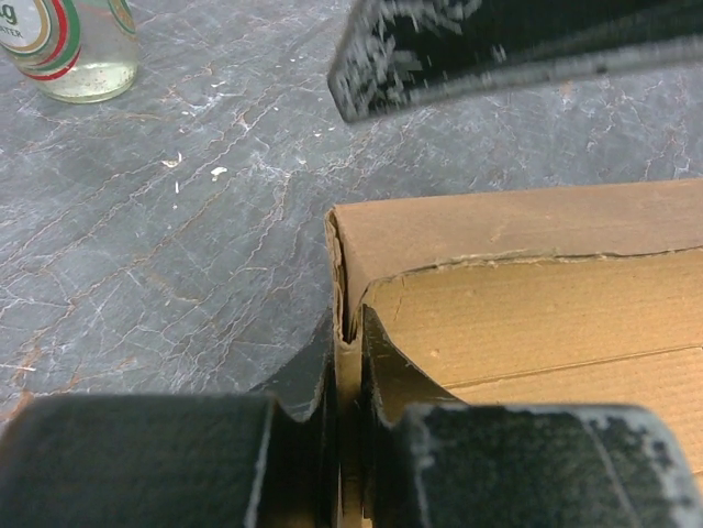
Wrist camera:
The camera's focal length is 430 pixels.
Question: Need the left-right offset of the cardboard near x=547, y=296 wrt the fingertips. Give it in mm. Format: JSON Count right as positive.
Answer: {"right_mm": 77}

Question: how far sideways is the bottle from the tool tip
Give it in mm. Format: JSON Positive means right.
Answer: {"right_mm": -137}

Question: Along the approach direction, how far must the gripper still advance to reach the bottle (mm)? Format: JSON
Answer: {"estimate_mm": 137}

